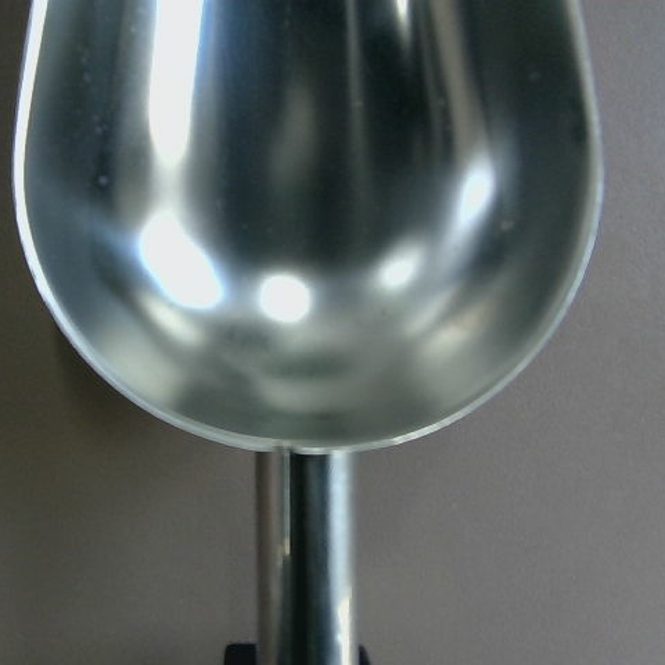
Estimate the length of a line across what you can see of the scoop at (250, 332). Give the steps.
Real span ≈ 8.7 cm
Edges: (64, 332), (550, 332)
Apparent span = 550 - 64 = 486 px
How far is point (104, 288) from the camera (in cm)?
11.7
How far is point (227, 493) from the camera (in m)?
0.159
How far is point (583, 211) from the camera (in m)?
0.122
